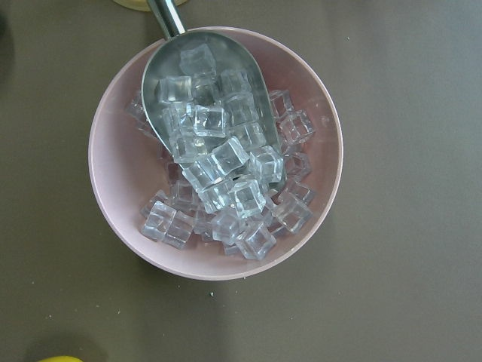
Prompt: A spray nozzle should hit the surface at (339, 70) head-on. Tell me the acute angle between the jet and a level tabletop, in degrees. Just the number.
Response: 90

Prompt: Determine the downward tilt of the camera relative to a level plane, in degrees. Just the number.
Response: 85

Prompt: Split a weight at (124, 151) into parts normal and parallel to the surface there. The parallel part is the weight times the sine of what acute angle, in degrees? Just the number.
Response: 74

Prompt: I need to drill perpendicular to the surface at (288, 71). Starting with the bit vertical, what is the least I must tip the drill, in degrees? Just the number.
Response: 77

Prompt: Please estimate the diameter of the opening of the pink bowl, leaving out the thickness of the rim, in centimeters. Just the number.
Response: 19.0

